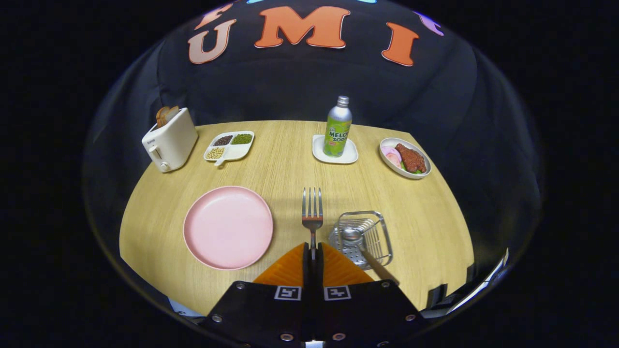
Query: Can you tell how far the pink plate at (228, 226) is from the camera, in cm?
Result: about 27.4 cm
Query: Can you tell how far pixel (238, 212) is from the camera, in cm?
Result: about 29.9 cm
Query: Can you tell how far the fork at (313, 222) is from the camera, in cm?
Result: about 16.8 cm
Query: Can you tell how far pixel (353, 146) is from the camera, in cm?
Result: about 47.8 cm
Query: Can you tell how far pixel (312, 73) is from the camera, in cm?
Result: about 46.5 cm
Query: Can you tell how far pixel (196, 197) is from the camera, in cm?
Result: about 31.4 cm
